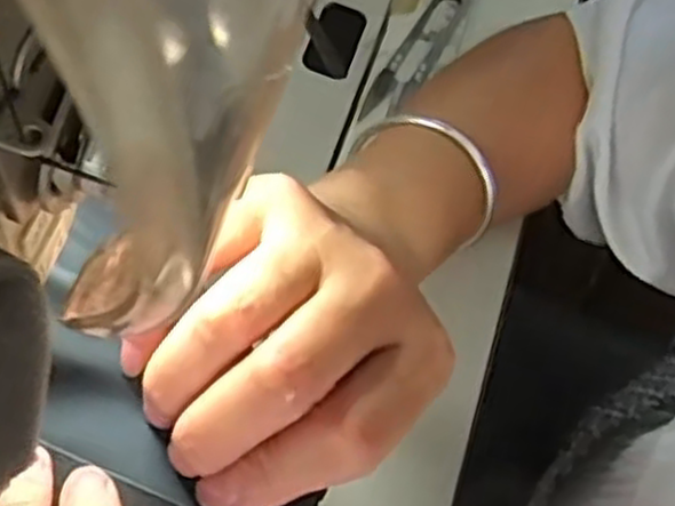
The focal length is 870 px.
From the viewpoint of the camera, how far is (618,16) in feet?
1.316

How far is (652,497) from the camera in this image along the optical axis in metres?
0.313

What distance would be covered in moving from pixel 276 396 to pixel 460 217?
0.160 meters

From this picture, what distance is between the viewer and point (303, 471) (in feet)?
0.703

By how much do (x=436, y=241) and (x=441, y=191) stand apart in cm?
2.1

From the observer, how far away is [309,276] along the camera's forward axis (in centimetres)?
22.5

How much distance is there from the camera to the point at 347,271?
0.231 m

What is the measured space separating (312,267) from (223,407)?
44 millimetres

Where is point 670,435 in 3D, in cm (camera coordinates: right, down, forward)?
(11.9, 6.5, 32.7)

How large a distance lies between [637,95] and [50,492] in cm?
27.3

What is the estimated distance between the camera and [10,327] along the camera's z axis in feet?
0.410

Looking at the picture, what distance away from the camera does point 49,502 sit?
0.727 feet

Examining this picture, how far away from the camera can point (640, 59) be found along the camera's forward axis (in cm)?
36.8

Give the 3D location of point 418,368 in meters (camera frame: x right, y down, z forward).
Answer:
(0.021, 0.030, 0.232)

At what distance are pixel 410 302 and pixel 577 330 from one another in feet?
1.403

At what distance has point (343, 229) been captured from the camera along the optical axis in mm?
244

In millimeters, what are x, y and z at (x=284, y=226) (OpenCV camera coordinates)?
(-15, -8, 234)
